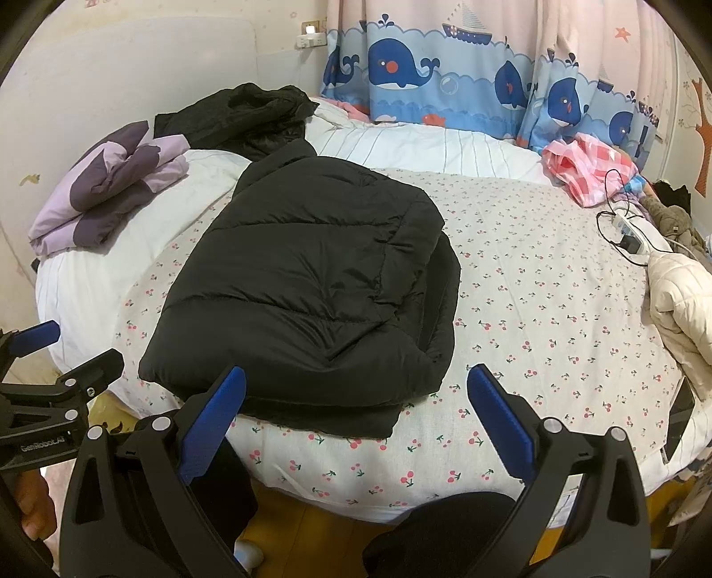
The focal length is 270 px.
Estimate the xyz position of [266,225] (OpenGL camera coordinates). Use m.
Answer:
(-0.088, 0.065, -0.257)

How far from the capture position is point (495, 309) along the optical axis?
1.169 ft

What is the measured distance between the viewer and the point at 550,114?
686 mm

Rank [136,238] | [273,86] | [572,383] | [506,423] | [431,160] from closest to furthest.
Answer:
[506,423], [572,383], [136,238], [431,160], [273,86]

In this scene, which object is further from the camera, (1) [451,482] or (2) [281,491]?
(2) [281,491]

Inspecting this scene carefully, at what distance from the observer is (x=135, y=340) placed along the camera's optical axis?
29.8 cm

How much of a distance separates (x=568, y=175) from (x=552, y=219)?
0.950 ft

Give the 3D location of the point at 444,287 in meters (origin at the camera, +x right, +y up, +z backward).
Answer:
(0.100, 0.004, -0.297)

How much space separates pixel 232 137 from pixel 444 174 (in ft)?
2.09

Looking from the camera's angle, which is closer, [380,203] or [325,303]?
[325,303]

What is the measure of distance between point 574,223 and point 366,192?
0.61 meters

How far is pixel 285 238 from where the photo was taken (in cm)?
23.7

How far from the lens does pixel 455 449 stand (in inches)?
8.80

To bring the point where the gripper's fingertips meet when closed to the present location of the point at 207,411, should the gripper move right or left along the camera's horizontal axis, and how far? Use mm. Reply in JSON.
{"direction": "left", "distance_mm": 50}

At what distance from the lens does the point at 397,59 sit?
79.3 cm

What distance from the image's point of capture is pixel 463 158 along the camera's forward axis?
29.48 inches

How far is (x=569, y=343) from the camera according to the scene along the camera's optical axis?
0.29 m

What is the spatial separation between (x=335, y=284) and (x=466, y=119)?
108.8 cm

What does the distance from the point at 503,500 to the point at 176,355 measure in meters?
0.31

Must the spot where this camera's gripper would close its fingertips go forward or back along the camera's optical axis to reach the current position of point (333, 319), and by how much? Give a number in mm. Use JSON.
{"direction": "forward", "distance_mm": 73}

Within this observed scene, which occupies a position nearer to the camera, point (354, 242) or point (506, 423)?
point (506, 423)

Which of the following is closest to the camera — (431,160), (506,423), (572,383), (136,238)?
(506,423)

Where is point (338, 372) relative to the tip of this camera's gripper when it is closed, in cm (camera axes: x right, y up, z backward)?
(-1.2, -1.7, -4.6)

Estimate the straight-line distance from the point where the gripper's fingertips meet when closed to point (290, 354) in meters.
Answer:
0.06

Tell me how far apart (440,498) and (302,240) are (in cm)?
28.6

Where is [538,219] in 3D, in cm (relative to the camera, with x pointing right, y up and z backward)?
(43.1, 16.7, -52.8)

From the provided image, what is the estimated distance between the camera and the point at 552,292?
366 millimetres
